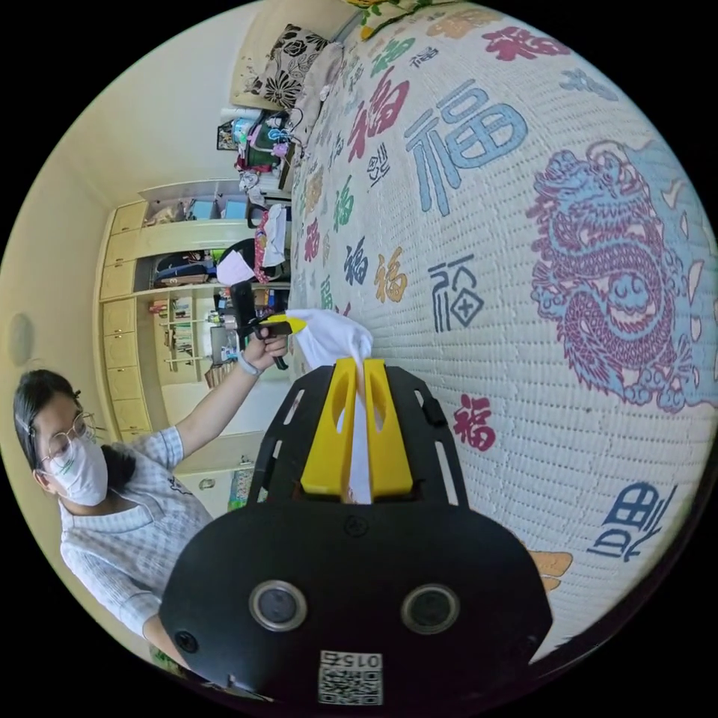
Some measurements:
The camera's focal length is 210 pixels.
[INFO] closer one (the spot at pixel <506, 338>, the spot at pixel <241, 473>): the spot at pixel <506, 338>
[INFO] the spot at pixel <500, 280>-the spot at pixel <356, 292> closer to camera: the spot at pixel <500, 280>
